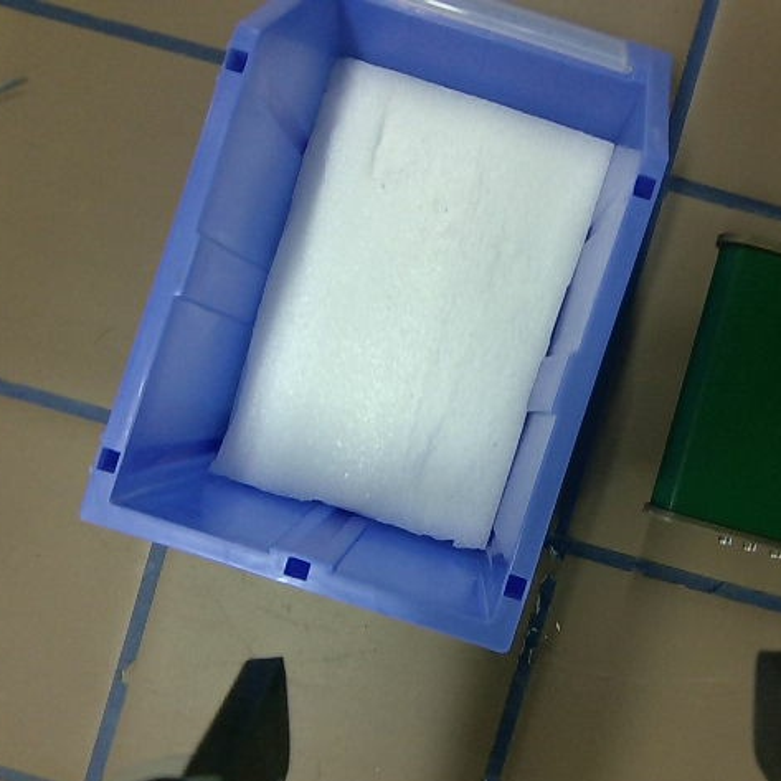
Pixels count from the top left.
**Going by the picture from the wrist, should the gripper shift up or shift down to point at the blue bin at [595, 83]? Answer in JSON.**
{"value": "up"}

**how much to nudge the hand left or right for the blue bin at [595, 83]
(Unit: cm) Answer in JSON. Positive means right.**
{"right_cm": 6.5}

